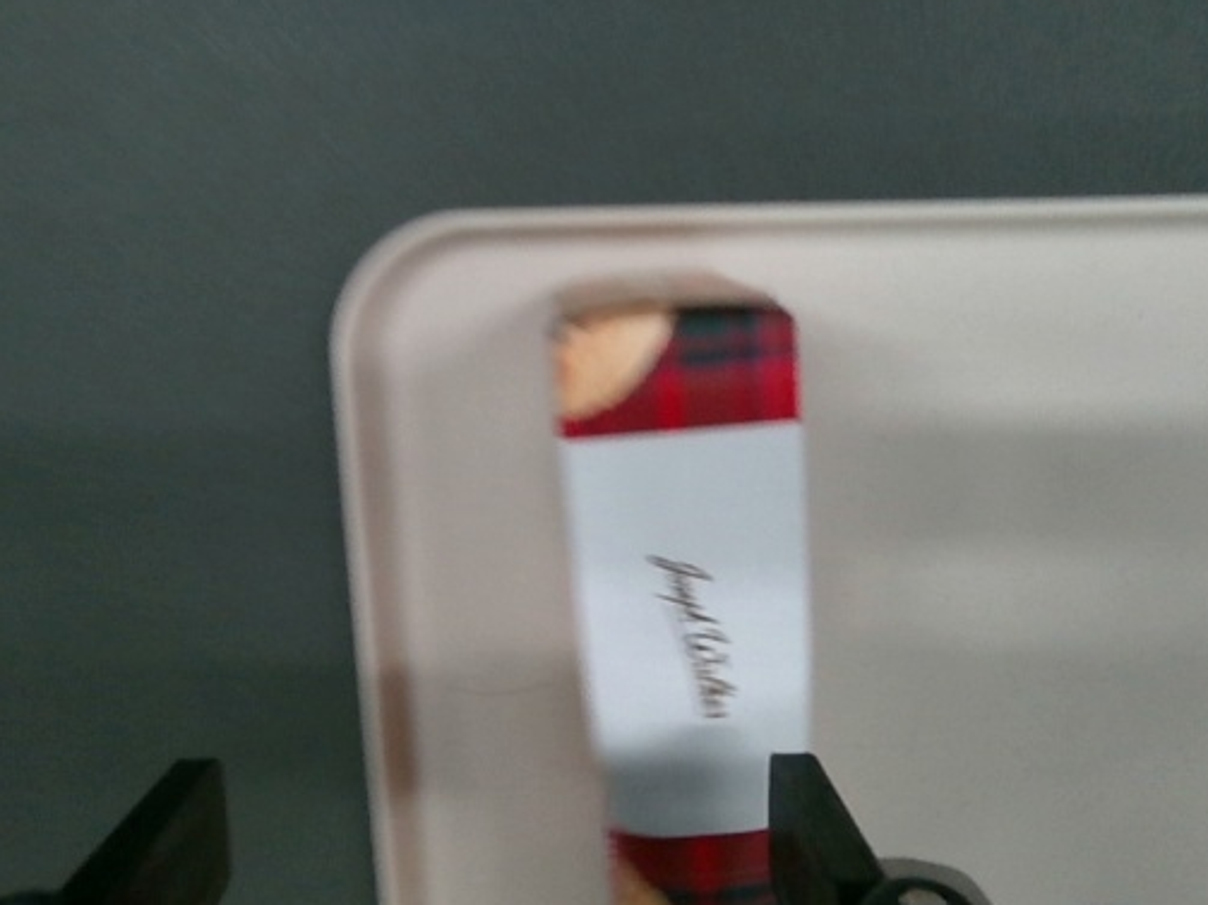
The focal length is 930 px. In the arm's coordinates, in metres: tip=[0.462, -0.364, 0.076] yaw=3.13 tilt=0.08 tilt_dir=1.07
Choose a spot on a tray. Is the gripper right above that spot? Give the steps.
Tray: pixel (1081, 474)
Spot straight below the gripper: (520, 594)
Error right in the picture ≈ 0.138 m
Error up in the picture ≈ 0.032 m
Picture right, in the arm's axes = (cos(yaw), sin(yaw)) = (cos(3.13), sin(3.13)) = (-1.000, 0.012)
Picture up, in the arm's axes = (-sin(yaw), cos(yaw)) = (-0.012, -1.000)
Move = error right × picture right + error up × picture up = 0.138 × (-1.000, 0.012) + 0.032 × (-0.012, -1.000) = (-0.138, -0.030) m
Target = tip + move = (0.462, -0.364) + (-0.138, -0.030) = (0.324, -0.394) m
Length of the move = √((-0.138)² + (-0.030)²) = 0.141 m
Lined up (within 0.02 m)? 0.141 ≥ 0.02, so no
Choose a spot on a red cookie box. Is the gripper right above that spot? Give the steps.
Red cookie box: pixel (688, 570)
Spot straight below the gripper: (520, 594)
Error right in the picture ≈ 0.036 m
Error up in the picture ≈ 0.030 m
Picture right, in the arm's axes = (cos(yaw), sin(yaw)) = (cos(3.13), sin(3.13)) = (-1.000, 0.012)
Picture up, in the arm's axes = (-sin(yaw), cos(yaw)) = (-0.012, -1.000)
Move = error right × picture right + error up × picture up = 0.036 × (-1.000, 0.012) + 0.030 × (-0.012, -1.000) = (-0.036, -0.030) m
Target = tip + move = (0.462, -0.364) + (-0.036, -0.030) = (0.426, -0.394) m
Length of the move = √((-0.036)² + (-0.030)²) = 0.047 m
Lined up (within 0.02 m)? 0.047 ≥ 0.02, so no
